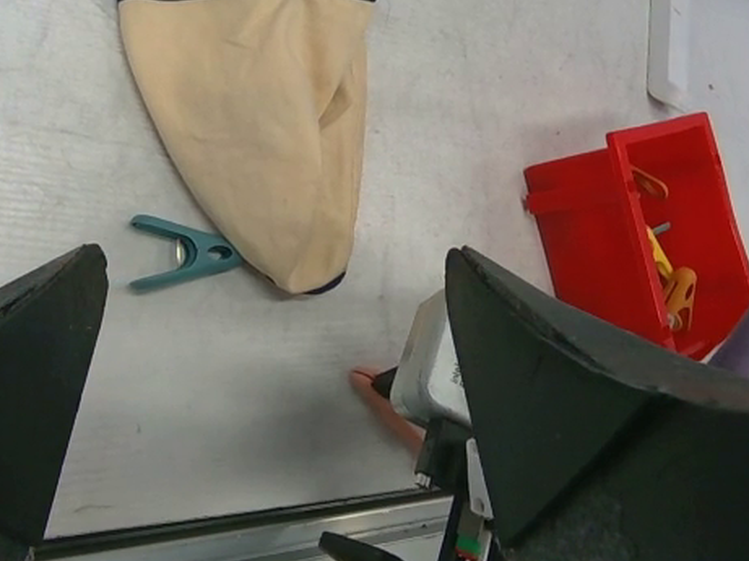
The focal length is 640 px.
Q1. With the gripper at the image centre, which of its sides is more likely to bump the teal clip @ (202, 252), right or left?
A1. Left.

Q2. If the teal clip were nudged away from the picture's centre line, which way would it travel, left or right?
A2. Left.

